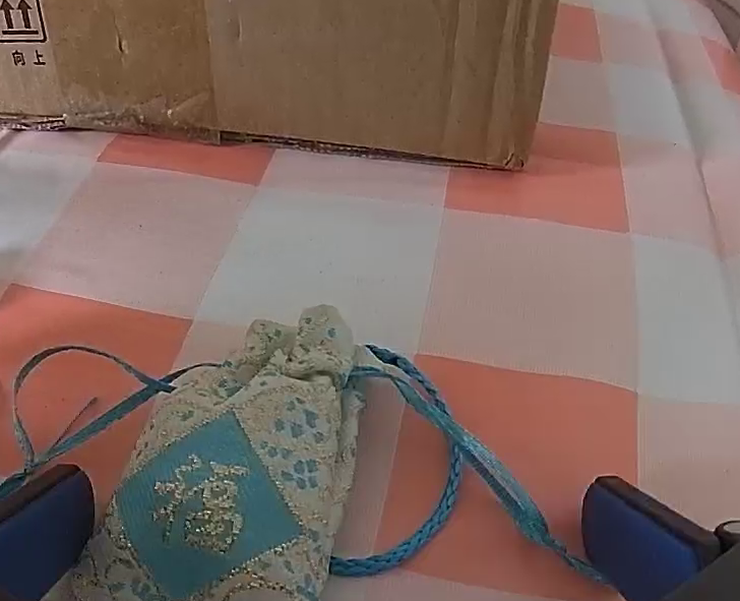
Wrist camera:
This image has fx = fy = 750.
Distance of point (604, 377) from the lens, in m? Around 0.178m.
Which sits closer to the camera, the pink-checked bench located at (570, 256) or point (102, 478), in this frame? Point (102, 478).
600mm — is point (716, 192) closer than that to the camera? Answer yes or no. Yes.
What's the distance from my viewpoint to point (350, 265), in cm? Around 20.3cm.
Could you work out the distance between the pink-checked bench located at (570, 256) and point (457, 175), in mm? Around 46mm.
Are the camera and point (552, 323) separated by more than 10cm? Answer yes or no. Yes.
